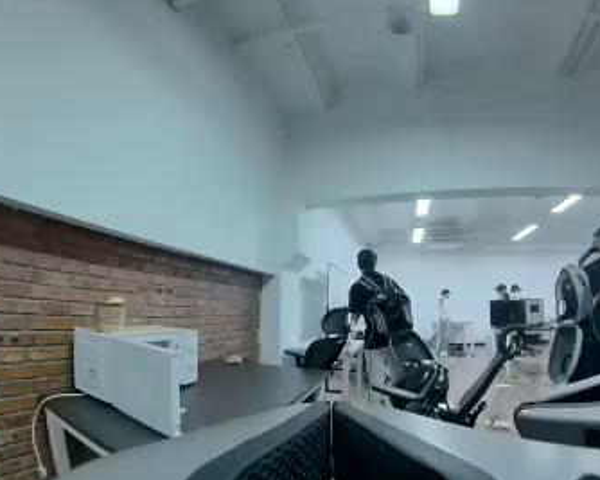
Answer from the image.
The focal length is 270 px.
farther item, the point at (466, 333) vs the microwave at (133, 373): the point at (466, 333)
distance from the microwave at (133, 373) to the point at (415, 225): 4.66 m
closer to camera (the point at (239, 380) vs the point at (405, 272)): the point at (239, 380)
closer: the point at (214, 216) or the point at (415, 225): the point at (214, 216)
